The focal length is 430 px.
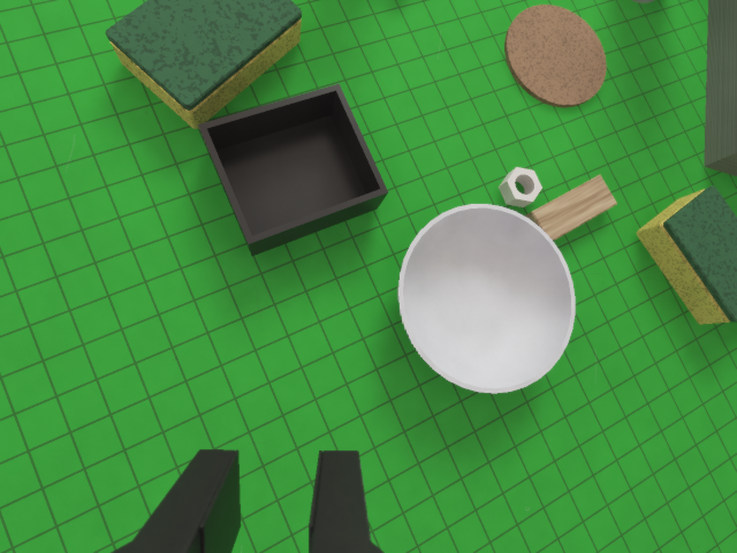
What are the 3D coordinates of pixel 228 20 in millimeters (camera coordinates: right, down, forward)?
(-93, -170, 288)

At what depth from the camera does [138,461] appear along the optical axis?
0.262 m

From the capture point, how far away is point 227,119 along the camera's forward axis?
273 millimetres

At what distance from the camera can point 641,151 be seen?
377 millimetres

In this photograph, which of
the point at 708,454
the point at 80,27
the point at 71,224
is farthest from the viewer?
the point at 708,454

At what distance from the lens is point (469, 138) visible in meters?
0.345

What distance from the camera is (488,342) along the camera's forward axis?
31.5 centimetres

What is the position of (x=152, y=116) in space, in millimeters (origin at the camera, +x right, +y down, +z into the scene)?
(-148, -110, 299)

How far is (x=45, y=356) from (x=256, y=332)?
123mm

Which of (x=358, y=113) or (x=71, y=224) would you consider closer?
(x=71, y=224)

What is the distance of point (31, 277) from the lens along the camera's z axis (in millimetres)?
268

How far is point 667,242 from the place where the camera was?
1.112 feet

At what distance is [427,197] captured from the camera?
12.97 inches

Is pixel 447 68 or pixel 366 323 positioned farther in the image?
pixel 447 68

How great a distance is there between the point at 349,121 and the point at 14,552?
32.1 cm

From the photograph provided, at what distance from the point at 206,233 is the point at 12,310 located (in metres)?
0.121

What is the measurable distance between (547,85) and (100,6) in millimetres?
344
